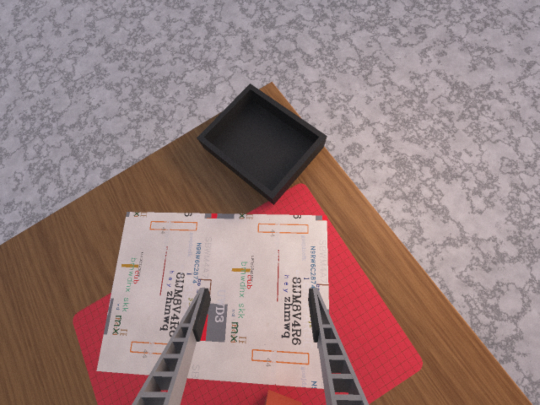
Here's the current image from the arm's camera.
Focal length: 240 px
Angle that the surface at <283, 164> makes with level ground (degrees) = 0 degrees
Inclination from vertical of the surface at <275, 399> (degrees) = 0 degrees
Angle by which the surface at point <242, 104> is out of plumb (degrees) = 3 degrees
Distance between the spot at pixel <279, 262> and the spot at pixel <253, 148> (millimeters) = 172 millimeters
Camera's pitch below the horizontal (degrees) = 75 degrees
